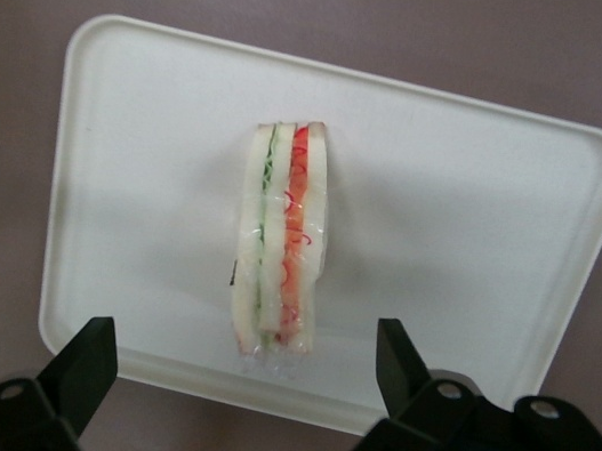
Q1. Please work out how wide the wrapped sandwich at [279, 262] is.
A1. around 50 mm

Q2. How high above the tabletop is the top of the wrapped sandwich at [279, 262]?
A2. around 72 mm

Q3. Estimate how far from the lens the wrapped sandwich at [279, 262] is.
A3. around 254 mm

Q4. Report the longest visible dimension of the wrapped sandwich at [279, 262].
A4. around 143 mm

